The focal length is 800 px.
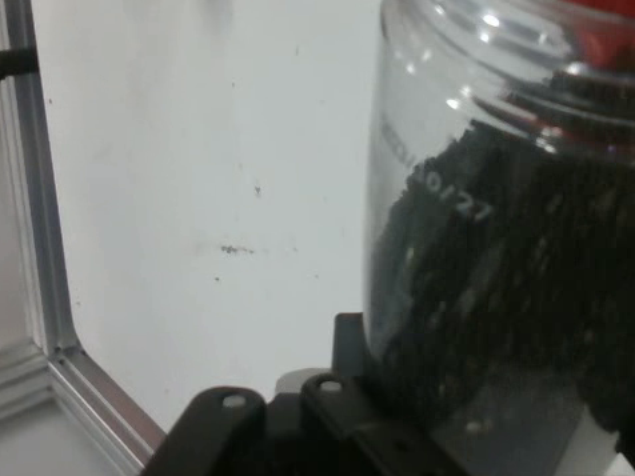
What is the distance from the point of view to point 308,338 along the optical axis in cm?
47.1

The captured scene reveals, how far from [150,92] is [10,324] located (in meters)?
0.786

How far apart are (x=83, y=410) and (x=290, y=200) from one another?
0.607m

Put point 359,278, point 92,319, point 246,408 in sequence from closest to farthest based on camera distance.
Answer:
point 246,408 < point 359,278 < point 92,319

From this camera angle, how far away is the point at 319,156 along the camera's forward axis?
1.361 feet

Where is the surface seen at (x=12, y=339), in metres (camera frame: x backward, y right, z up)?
(-1.165, -0.429, -0.142)

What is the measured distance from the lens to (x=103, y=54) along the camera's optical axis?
0.578m

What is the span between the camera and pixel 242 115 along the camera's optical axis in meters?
0.461

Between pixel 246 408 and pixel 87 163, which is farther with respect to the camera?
pixel 87 163

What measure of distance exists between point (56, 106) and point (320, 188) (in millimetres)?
340

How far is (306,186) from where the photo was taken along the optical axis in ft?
1.416

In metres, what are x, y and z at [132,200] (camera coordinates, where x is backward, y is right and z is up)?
(-0.609, -0.138, 0.028)

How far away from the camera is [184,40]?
487 millimetres

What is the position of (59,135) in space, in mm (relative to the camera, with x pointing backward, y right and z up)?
(-687, -218, 87)

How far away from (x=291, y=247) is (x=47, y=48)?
321mm

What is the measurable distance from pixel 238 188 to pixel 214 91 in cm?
6.0

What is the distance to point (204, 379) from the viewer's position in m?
0.596

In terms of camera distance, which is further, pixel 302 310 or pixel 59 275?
pixel 59 275

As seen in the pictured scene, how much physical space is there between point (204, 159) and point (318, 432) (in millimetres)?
395

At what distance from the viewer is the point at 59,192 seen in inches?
28.51

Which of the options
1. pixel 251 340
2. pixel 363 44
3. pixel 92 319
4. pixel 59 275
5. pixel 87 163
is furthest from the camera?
pixel 59 275

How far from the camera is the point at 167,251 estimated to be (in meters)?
0.586

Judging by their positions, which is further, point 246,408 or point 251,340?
point 251,340
